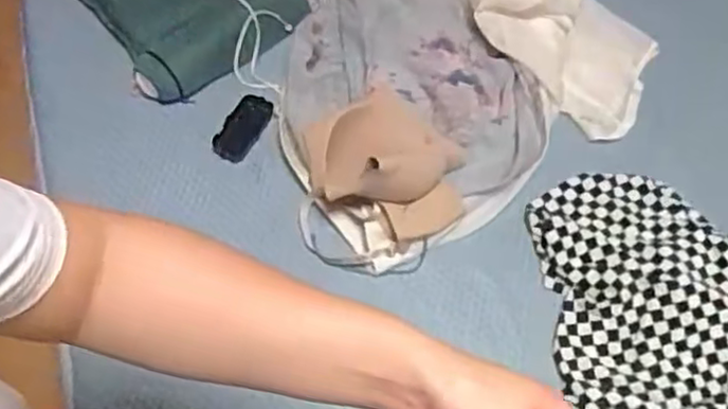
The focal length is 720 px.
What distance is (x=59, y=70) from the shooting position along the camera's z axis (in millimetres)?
1122

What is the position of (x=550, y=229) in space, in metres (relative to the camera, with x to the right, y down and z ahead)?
(0.260, 0.034, 0.992)

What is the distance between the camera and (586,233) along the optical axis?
3.299ft

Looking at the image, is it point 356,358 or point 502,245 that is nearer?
point 356,358

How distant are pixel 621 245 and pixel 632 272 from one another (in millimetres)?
46

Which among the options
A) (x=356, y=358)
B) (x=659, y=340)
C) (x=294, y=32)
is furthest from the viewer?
(x=294, y=32)

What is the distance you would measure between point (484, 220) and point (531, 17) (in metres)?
0.324

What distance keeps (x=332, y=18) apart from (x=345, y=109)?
186 mm

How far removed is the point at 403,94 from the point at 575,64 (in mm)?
277

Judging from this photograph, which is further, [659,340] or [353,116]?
[353,116]

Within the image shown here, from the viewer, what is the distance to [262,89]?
3.628 feet

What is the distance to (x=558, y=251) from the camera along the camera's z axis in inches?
38.84

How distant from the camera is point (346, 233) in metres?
1.004

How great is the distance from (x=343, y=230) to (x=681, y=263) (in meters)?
0.464

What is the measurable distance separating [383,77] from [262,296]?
69.0 cm

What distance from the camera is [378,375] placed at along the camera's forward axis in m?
0.387

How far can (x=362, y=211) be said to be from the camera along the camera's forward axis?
981mm

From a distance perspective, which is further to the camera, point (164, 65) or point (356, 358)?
point (164, 65)

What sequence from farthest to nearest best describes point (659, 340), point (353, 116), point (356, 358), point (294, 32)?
point (294, 32) > point (353, 116) > point (659, 340) > point (356, 358)

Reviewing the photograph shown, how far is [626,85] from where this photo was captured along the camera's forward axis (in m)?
1.103

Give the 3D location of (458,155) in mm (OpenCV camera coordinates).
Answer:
(137, -71, 1031)

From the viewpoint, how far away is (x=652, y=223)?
3.336 ft

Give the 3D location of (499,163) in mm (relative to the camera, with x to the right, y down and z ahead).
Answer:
(194, -58, 1016)
